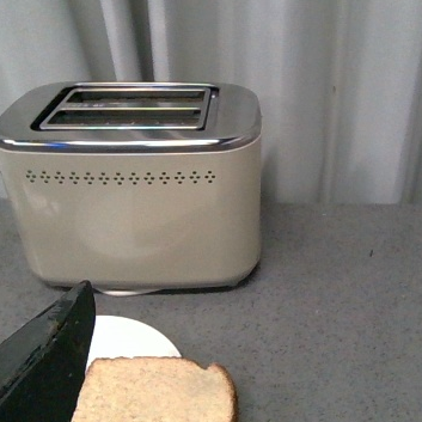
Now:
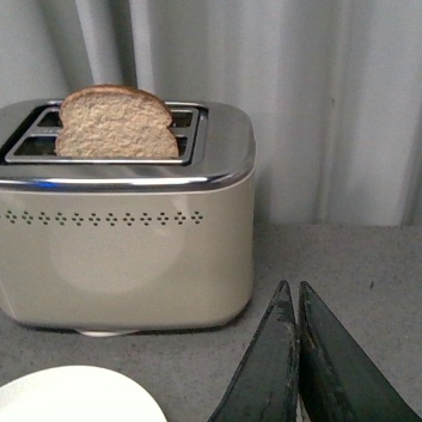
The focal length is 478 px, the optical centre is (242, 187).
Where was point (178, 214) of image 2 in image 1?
[193, 173]
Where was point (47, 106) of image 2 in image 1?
[74, 87]
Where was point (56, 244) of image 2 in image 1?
[84, 203]
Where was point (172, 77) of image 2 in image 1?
[186, 64]
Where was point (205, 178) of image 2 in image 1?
[217, 140]
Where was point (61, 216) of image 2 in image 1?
[89, 176]
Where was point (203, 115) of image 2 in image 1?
[215, 93]
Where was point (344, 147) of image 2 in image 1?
[345, 130]
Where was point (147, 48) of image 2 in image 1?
[163, 37]
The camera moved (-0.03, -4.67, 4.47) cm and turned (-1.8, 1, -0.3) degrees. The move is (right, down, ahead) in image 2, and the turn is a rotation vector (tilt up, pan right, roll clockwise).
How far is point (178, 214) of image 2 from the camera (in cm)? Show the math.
In image 1: (193, 173)
Lens distortion: small
With the camera's turn undone = (193, 173) rotated by (1.8, -1, 0.3) degrees = (185, 158)
Parallax in y = 158 − 214 = -56 px
Pixels from centre = 158 − 187 = -29 px
Depth = (focal length × move down − pixels from centre × move ahead) / parallax = (478 × (-4.67) − (-29) × 4.47) / (-56) = (-2232.26 − (-129.63)) / (-56) = -2102.63 / (-56) = 37.5 cm
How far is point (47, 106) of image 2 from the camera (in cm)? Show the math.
In image 1: (74, 87)
Lens distortion: small
With the camera's turn undone = (74, 87) rotated by (1.8, -1, 0.3) degrees = (64, 70)
Parallax in y = 70 − 106 = -36 px
Pixels from centre = 70 − 187 = -117 px
Depth = (focal length × move down − pixels from centre × move ahead) / parallax = (478 × (-4.67) − (-117) × 4.47) / (-36) = (-2232.26 − (-522.99)) / (-36) = -1709.27 / (-36) = 47.5 cm
